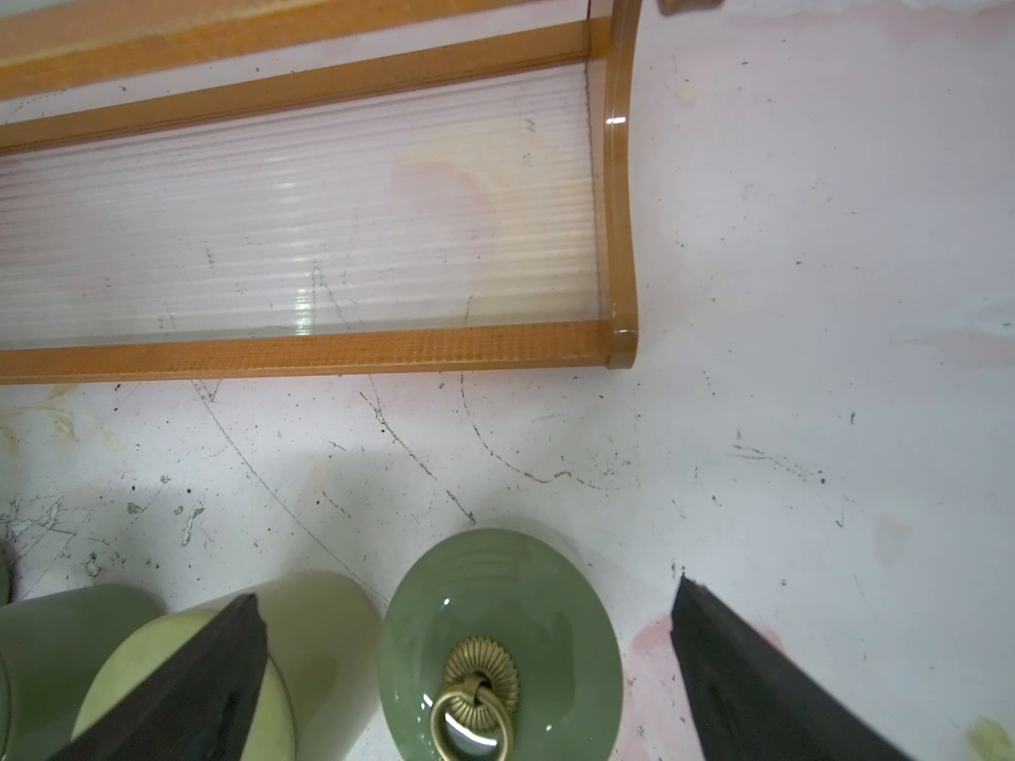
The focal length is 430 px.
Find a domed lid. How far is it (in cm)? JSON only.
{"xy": [494, 590], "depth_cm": 14.0}
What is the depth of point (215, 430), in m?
0.26
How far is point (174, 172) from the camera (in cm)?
30.3
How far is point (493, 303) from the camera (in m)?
0.24
